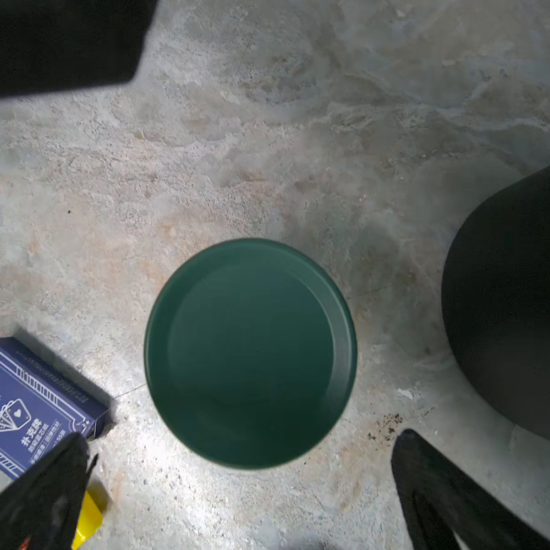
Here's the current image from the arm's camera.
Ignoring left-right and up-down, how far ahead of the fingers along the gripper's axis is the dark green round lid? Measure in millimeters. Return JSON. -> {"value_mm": 42}
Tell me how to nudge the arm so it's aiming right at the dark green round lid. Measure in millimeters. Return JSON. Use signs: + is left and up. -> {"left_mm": -7, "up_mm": 3}
